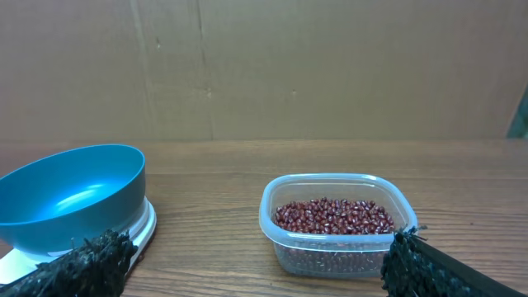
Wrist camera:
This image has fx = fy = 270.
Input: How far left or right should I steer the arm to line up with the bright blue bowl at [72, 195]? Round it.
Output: 0.27 m left
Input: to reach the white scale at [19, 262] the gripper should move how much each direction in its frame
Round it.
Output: 0.28 m left / 0.17 m down / 0.15 m forward
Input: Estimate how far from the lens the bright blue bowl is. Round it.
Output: 0.37 m
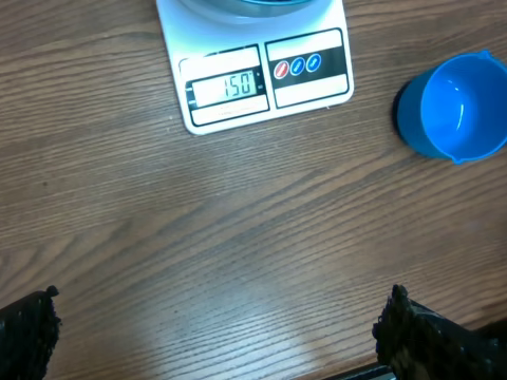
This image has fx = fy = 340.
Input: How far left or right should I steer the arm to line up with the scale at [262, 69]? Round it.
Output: 0.03 m right
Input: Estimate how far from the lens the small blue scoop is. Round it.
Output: 0.33 m
